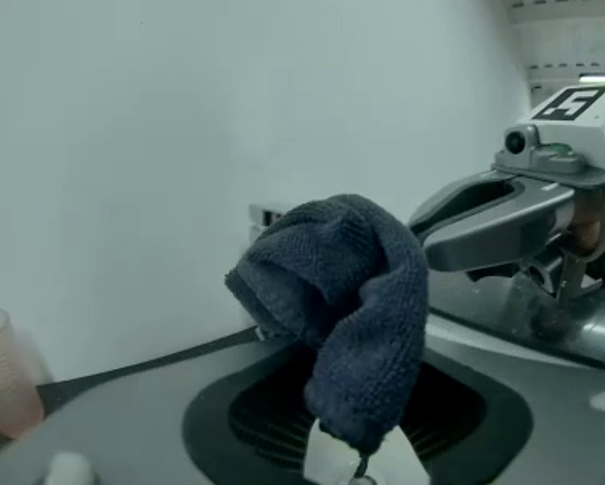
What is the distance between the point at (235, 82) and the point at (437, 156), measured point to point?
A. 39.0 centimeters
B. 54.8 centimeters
B.
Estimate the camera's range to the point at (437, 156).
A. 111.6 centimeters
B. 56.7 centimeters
B.
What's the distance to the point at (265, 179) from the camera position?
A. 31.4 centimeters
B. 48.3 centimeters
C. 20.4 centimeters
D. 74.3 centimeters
A.
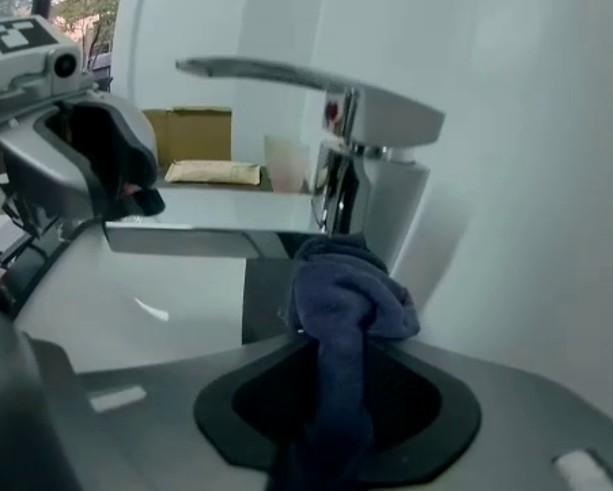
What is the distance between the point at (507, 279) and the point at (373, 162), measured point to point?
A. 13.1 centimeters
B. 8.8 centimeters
B.
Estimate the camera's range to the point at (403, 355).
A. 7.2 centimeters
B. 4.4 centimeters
A.
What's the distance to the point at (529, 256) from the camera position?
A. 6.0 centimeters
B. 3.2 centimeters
A.
